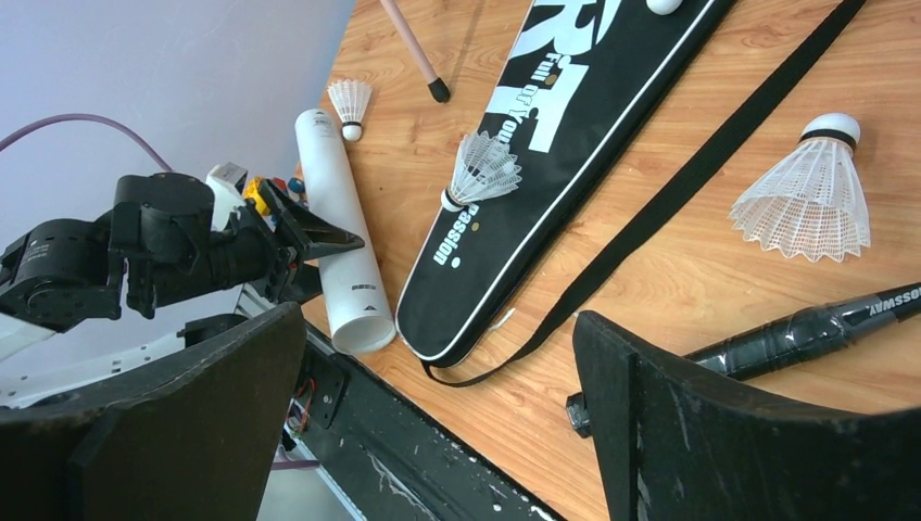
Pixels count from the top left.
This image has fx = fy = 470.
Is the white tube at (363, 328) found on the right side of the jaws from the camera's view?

no

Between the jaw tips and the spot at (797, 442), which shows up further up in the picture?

the jaw tips

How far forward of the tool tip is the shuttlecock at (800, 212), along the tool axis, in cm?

8.7 centimetres

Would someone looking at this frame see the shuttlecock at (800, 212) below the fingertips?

no

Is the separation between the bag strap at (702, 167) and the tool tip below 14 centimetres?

no

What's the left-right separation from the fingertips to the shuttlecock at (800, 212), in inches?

7.1 inches right

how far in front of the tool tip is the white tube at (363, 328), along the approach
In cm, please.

16.7 centimetres

